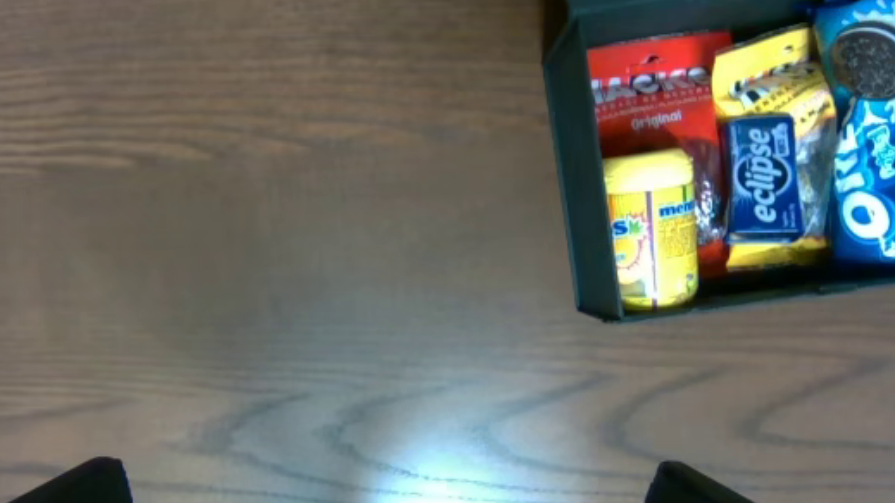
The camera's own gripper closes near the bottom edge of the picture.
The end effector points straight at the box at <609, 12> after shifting 5.2 in to the right and 3.0 in up.
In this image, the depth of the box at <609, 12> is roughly 12.7 in.
